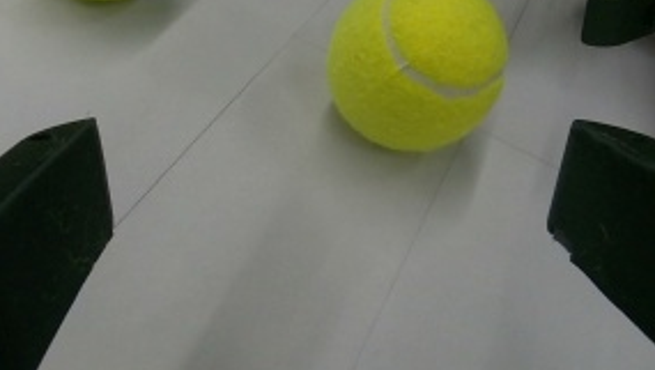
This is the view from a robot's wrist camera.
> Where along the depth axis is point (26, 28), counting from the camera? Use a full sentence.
The estimated depth of point (26, 28) from the camera is 208 mm.
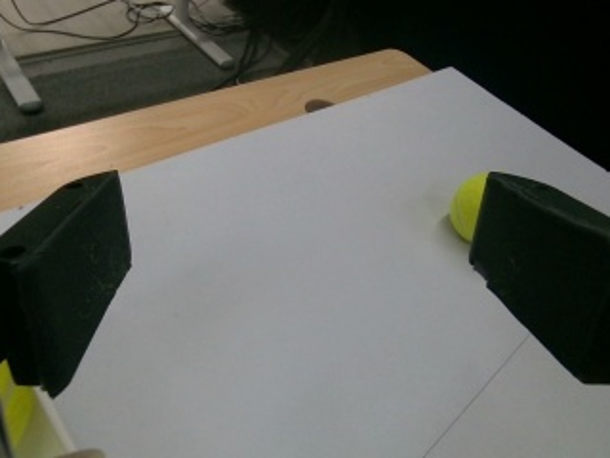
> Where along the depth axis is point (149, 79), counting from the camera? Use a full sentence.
The estimated depth of point (149, 79) from the camera is 1600 mm.
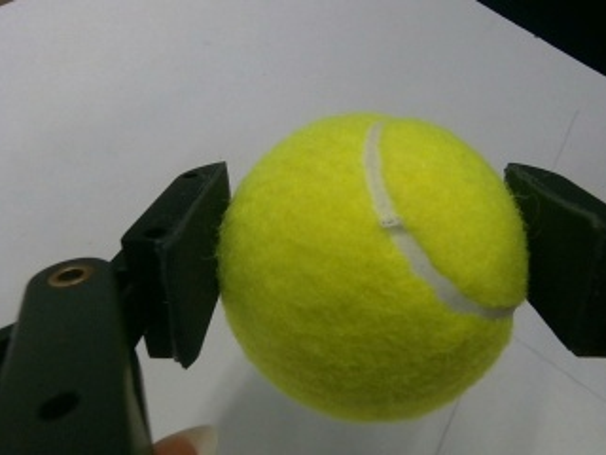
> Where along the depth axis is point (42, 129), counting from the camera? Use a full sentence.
The estimated depth of point (42, 129) from the camera is 197 mm.
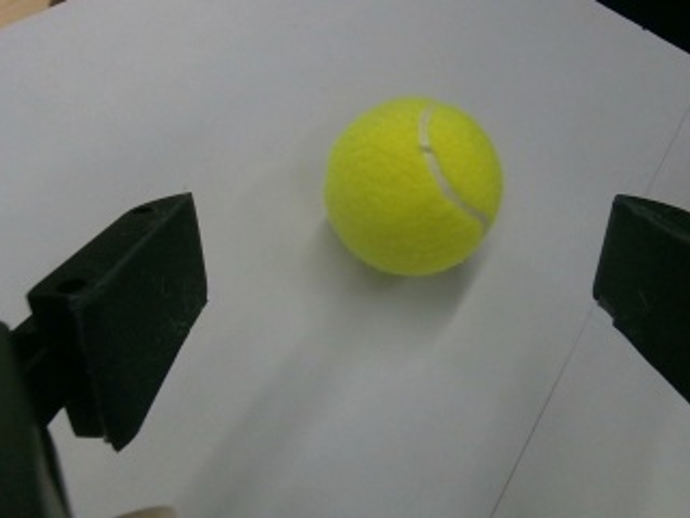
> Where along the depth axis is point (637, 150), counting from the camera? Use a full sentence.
The estimated depth of point (637, 150) from the camera is 262 mm.
